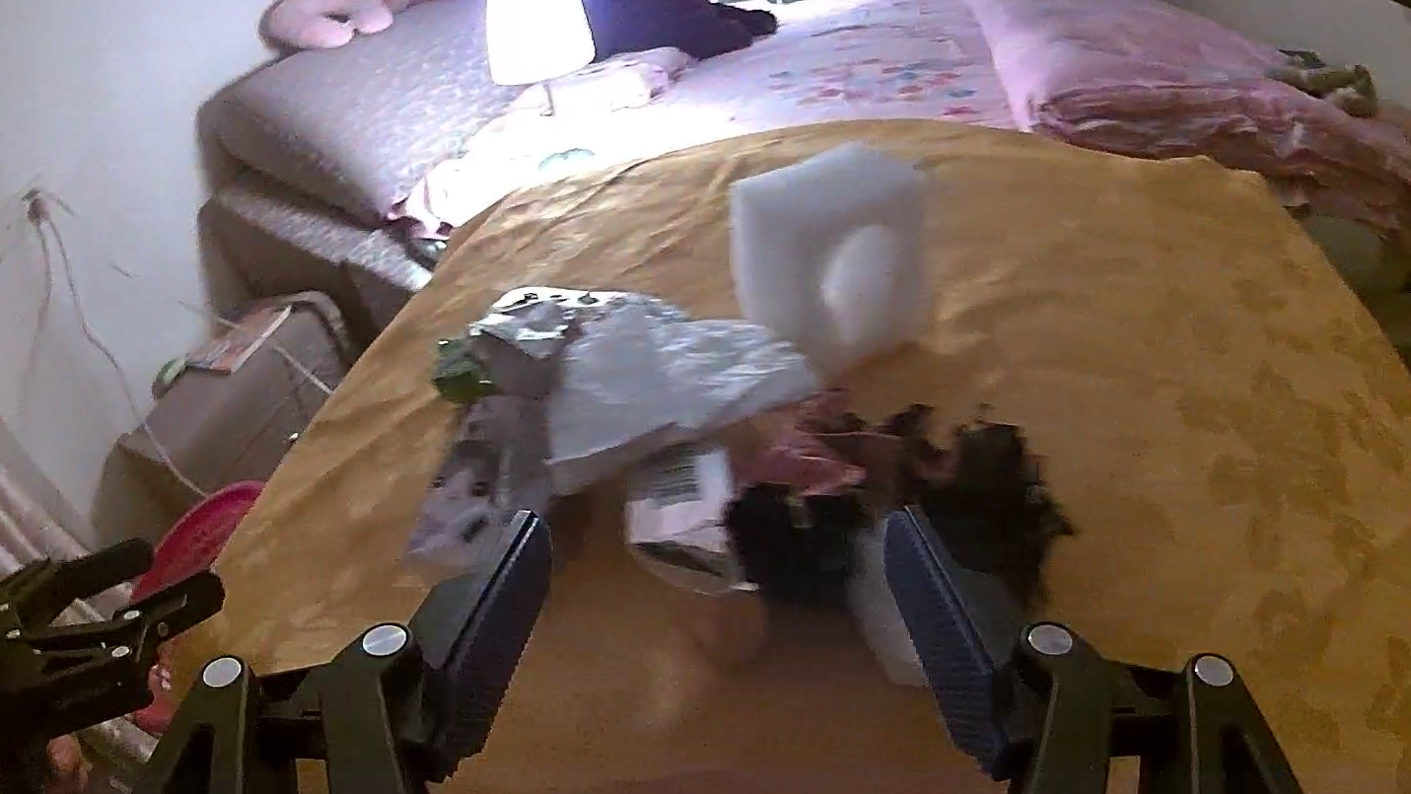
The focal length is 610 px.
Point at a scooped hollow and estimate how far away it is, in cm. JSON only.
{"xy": [822, 247], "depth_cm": 19.6}
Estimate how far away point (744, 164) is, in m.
0.419
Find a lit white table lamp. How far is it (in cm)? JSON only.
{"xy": [538, 19], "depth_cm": 78.6}
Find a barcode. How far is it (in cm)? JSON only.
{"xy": [679, 490], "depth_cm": 17.0}
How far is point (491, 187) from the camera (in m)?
0.987
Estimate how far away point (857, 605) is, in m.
0.146
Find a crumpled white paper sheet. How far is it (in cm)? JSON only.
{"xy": [684, 381], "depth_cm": 18.8}
